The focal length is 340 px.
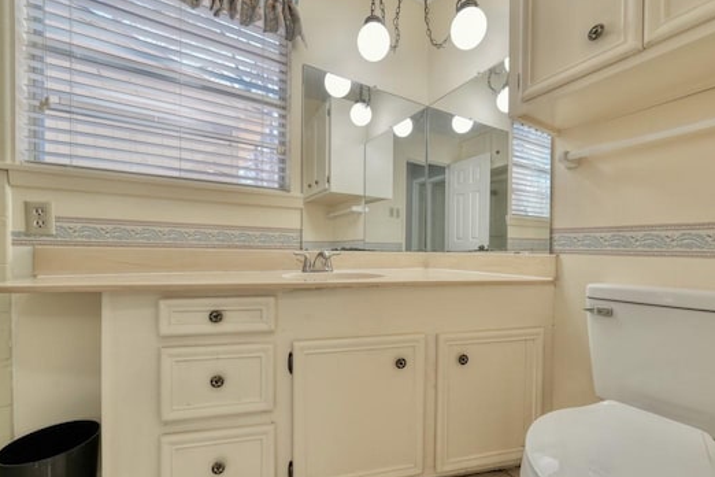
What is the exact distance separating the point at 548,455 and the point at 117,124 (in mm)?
1702

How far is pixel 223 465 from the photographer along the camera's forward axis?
97cm

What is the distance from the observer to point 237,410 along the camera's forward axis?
0.97 m

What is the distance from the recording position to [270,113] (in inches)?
62.6

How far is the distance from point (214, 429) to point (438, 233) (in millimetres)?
1355

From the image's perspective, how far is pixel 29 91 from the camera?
1.23 meters

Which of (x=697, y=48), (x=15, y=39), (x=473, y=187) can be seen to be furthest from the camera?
(x=473, y=187)

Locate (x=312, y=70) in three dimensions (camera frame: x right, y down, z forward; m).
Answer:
(-0.21, -0.80, 1.68)

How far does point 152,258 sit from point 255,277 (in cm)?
41

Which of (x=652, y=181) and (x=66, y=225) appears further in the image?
(x=66, y=225)

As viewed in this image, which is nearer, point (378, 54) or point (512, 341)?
point (512, 341)

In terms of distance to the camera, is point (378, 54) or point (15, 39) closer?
point (15, 39)

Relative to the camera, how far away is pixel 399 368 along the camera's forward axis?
1.09 meters

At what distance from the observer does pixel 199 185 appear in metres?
1.40

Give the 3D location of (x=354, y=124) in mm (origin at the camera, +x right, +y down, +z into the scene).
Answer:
(-13, -590, 1797)

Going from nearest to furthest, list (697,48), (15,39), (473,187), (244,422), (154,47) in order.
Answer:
(697,48), (244,422), (15,39), (154,47), (473,187)

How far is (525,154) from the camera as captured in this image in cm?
146

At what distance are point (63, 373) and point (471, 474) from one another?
1.49 m

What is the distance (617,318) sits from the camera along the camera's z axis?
97 centimetres

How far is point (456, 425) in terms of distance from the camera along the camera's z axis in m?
1.13

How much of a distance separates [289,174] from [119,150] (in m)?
0.64

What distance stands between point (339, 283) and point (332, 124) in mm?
988

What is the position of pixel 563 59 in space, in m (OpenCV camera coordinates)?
(0.60, -0.51, 0.98)
